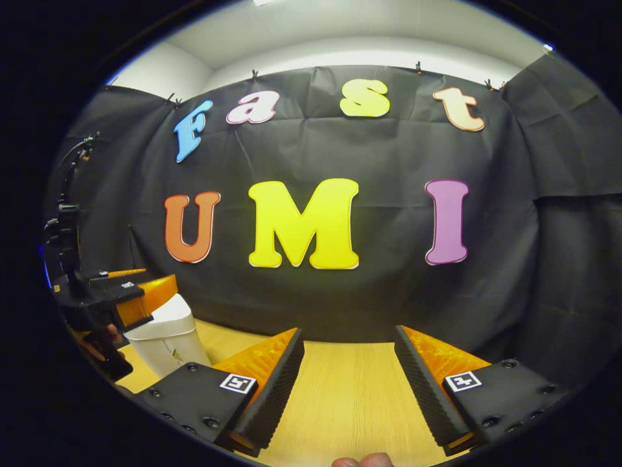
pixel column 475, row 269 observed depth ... 534 mm
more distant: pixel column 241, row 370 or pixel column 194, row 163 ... pixel column 194, row 163
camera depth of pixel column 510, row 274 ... 494 mm
